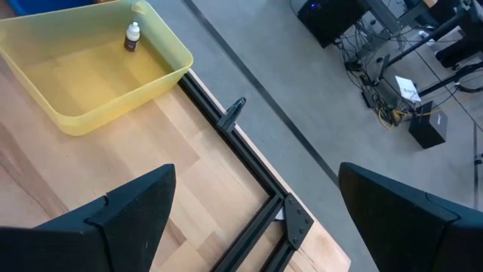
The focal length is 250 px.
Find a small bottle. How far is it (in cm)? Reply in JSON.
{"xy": [133, 34], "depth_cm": 34.8}
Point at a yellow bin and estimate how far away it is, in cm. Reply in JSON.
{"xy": [89, 80], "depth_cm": 32.6}
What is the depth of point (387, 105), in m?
2.47
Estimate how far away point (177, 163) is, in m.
0.34
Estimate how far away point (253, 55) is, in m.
1.85
